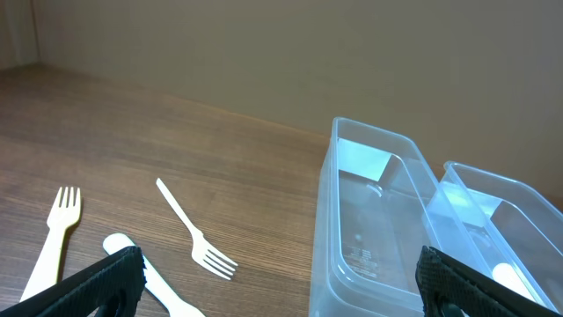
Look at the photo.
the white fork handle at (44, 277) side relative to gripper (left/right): left
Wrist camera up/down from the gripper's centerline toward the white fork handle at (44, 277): down
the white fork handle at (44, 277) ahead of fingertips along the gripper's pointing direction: 9.3 cm
